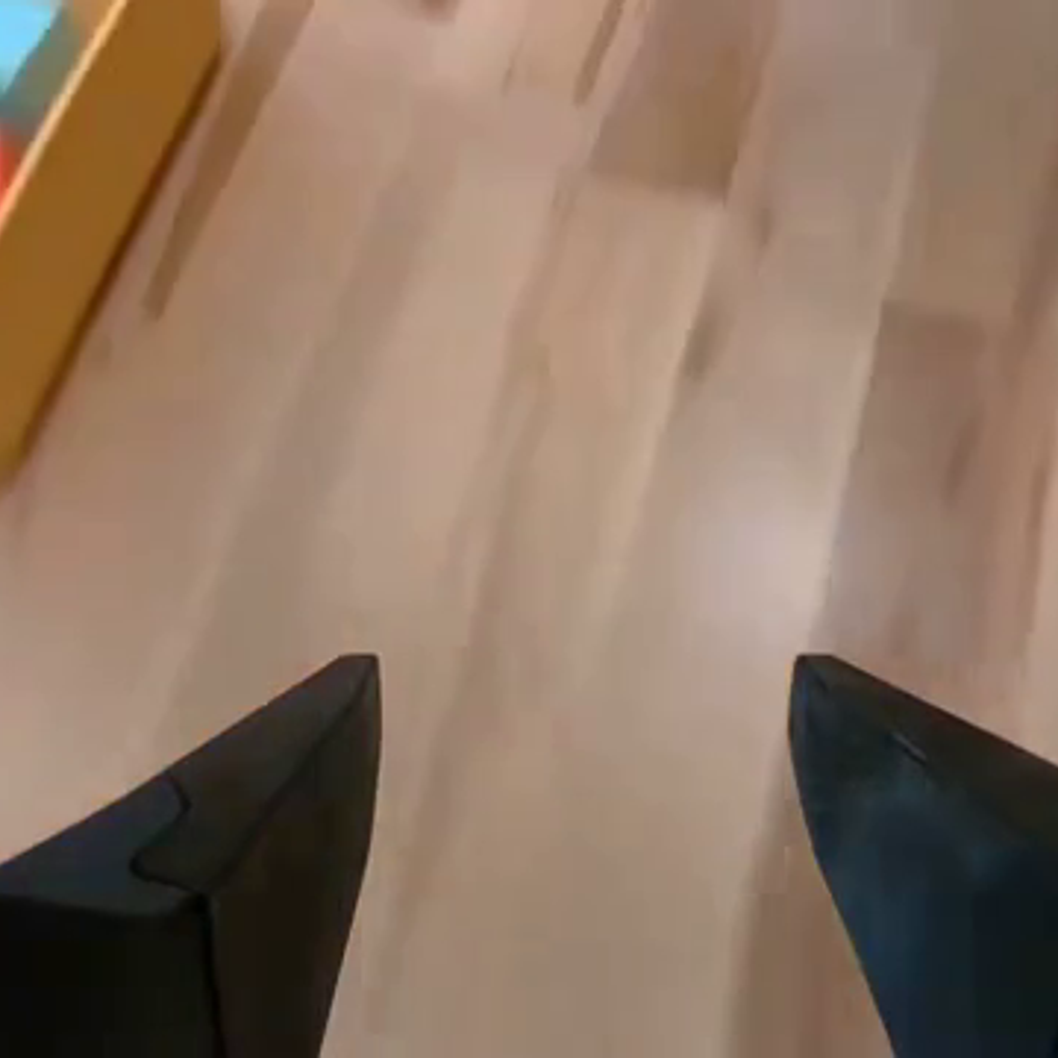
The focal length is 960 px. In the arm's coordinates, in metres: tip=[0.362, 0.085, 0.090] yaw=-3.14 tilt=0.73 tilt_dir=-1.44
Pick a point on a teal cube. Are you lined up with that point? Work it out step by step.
Teal cube: pixel (22, 48)
Where the gripper would land if lowered straight down: (613, 796)
Offset right in the picture: about -0.141 m
Offset up in the picture: about 0.179 m
Picture right, in the arm's axes = (cos(yaw), sin(yaw)) = (cos(-3.14), sin(-3.14)) = (-1.000, -0.002)
Picture up, in the arm's axes = (-sin(yaw), cos(yaw)) = (0.002, -1.000)
Move = offset right * picture right + offset up * picture up = -0.141 * (-1.000, -0.002) + 0.179 * (0.002, -1.000) = (0.141, -0.179) m
New position = tip + move = (0.362, 0.085) + (0.141, -0.179) = (0.503, -0.094) m
Length of the move = sqrt(0.141^2 + (-0.179)^2) = 0.228 m
Lined up (within 0.02 m)? 0.228 >= 0.02, so no
